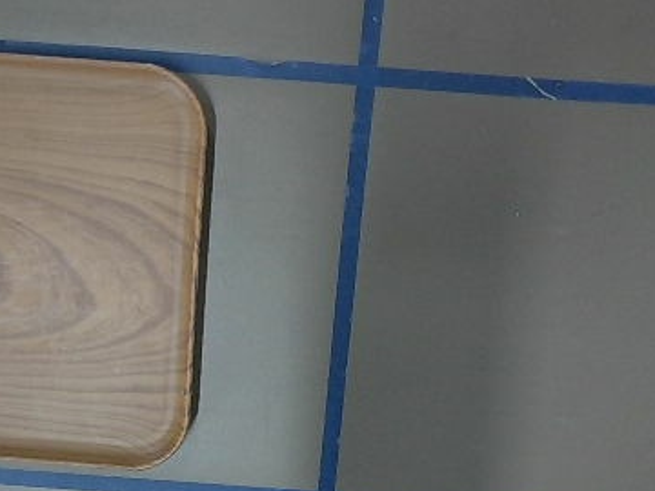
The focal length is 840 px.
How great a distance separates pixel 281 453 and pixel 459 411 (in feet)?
0.344

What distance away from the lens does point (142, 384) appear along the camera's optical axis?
469 mm

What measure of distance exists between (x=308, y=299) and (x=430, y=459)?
11.8cm

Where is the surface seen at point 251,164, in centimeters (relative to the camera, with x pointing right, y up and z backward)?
(-4.1, 4.3, -45.7)

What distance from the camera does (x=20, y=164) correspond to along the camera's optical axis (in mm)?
449

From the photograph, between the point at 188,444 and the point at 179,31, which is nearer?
the point at 179,31

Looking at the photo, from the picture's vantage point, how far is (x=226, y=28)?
17.56 inches

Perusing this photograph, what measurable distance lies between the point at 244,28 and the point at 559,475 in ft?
1.007

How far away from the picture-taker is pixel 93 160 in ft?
1.478

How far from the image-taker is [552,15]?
45.4 centimetres

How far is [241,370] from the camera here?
473 mm

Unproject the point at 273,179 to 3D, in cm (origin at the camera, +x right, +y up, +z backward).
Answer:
(-2.9, 3.6, -45.9)

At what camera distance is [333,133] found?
0.457 m

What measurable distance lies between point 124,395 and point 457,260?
20.2 centimetres

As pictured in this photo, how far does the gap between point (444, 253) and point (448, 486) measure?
137 mm

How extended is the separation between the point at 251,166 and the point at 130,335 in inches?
4.59

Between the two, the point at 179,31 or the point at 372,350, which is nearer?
the point at 179,31

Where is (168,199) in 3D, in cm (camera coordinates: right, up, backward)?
(-8.6, 2.5, -45.5)

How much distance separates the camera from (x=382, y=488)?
48.8cm

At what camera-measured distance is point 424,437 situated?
485 mm
